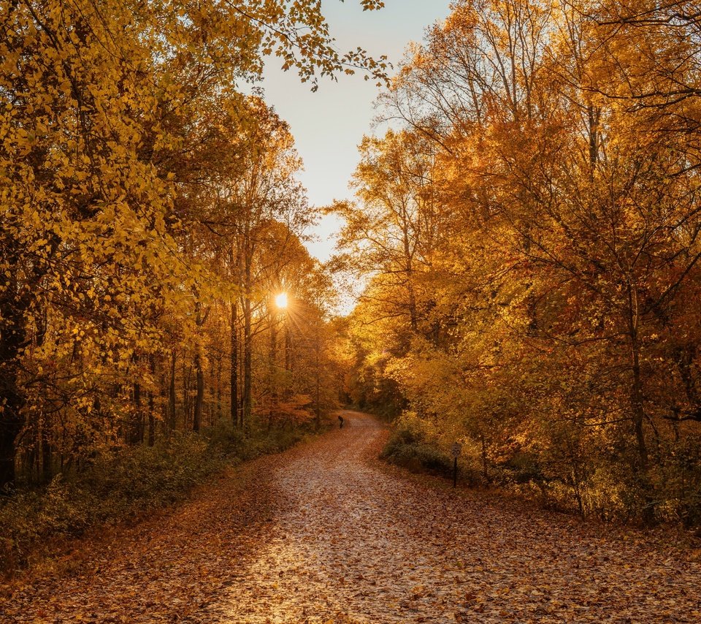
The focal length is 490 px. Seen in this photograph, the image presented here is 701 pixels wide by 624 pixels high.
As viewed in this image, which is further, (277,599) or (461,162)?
(461,162)

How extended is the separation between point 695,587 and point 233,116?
734cm

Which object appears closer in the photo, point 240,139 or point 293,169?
point 240,139

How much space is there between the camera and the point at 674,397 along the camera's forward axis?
9141 mm

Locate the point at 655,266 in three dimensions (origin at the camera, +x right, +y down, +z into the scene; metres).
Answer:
(5.75, -0.86, 9.16)

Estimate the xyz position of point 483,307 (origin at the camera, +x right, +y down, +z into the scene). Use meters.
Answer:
(3.47, -0.10, 12.62)

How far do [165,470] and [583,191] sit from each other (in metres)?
12.3

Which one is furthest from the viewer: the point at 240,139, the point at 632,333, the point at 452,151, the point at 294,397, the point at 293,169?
the point at 294,397

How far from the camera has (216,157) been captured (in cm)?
1071

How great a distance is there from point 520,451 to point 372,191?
11.7 meters

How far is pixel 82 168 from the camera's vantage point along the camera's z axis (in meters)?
4.69

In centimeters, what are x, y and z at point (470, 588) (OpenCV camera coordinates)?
(151, 348, 610)

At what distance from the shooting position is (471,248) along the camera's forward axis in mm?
14039

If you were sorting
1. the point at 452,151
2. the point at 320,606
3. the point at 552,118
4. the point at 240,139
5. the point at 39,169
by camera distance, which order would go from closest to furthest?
the point at 320,606
the point at 39,169
the point at 240,139
the point at 552,118
the point at 452,151

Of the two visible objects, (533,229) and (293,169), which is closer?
(533,229)

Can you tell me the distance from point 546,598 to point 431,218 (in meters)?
16.5

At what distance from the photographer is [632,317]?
9133 millimetres

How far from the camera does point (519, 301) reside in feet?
37.9

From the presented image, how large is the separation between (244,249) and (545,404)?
14.7 meters

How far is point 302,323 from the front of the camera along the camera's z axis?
3428 centimetres

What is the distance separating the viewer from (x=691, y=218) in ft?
28.6

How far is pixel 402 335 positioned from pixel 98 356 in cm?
1693

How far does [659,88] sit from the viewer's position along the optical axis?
7.87 m
